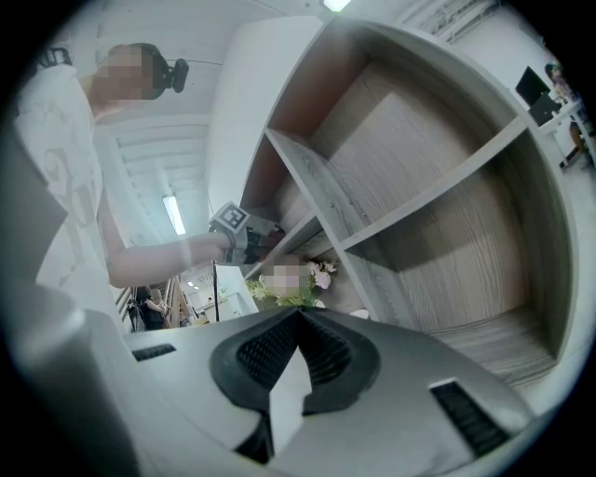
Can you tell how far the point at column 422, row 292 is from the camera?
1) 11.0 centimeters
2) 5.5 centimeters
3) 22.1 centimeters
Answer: 3
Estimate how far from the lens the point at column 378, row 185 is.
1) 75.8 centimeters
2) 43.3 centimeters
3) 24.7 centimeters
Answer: 3
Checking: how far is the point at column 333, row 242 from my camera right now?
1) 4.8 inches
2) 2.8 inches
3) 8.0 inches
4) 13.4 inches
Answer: 3
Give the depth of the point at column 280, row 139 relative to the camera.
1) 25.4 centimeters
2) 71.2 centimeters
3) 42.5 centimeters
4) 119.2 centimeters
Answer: 1
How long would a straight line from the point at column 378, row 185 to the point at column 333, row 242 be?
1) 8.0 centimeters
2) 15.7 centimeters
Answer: 2
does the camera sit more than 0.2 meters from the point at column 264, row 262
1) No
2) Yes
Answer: 2
